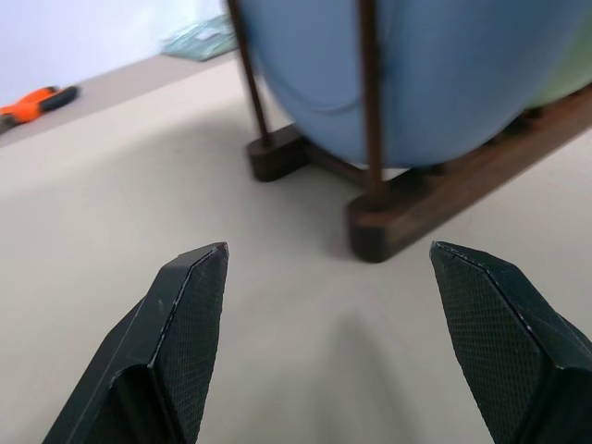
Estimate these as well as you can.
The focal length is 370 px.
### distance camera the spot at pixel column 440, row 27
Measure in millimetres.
104mm

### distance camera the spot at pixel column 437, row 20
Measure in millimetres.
103mm

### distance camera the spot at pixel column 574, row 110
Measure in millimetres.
192mm

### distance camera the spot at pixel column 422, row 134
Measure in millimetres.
133mm

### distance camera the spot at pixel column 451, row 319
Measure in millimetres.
93mm

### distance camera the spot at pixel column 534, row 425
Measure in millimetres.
62mm

